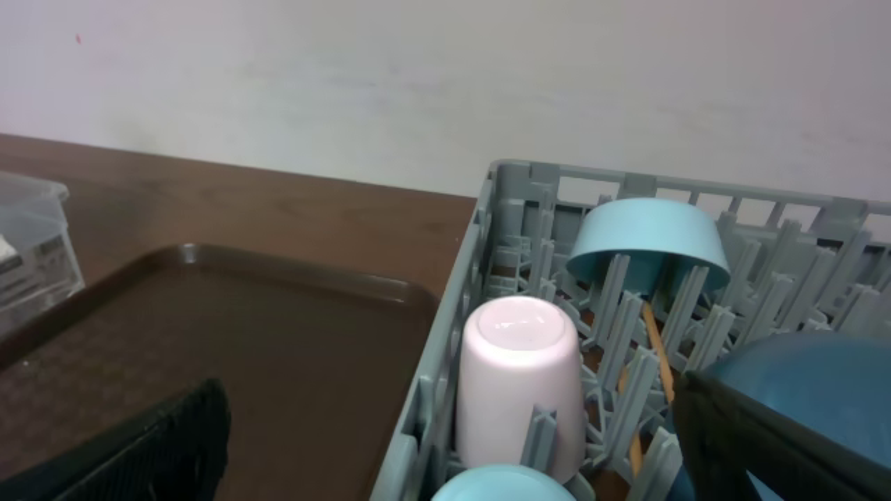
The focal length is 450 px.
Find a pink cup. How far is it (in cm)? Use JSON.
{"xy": [521, 361], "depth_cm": 20.8}
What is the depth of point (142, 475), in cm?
7.3
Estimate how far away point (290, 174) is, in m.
0.663
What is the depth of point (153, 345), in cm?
34.4
